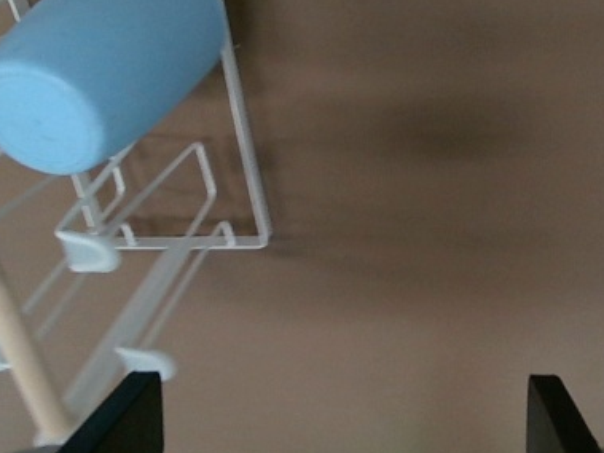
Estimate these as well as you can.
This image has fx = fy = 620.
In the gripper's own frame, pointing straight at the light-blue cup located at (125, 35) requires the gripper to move up.
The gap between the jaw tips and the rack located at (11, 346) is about 20cm.
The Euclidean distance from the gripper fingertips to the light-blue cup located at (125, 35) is 19cm.
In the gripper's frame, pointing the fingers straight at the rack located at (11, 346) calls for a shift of 16cm to the left and 4cm down.
